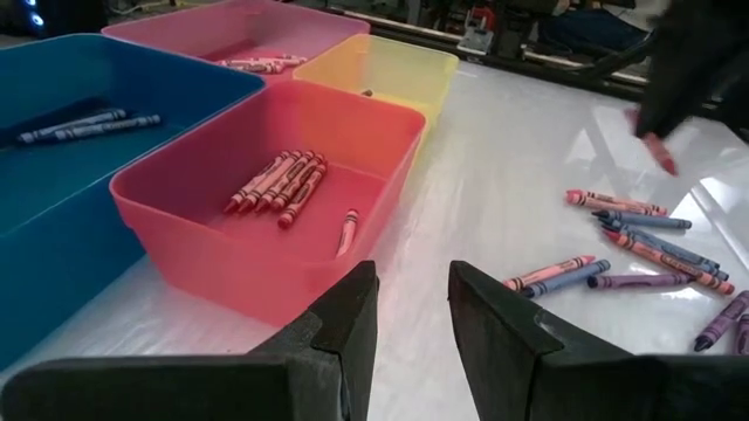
The gripper needs to line up with the pink tray at (x=261, y=268); what side-to-side move does that take, in millimetres? Left: 63 millimeters
Where is the purple crayon at (x=710, y=333) relative to my fingertips, in my own frame, in millimetres? Right: 204 millimeters; down: 99 millimeters; forward: 105 millimeters
vertical offset, wrist-cam image, gripper line to the pink crayon at (x=521, y=281)
I need it in millimetres. Down: 73 millimeters
How much lateral travel brings the tool tip in line with the pink crayon at (x=521, y=281), in millimetres? Right: 85 millimeters
What forward advance puts the fingertips level with the pink crayon at (x=521, y=281), in millimetres? 127 millimeters
In the direction the fingers point, how far is the pink tray at (x=261, y=268) ahead of the jaws, in millimetres? 56 millimeters
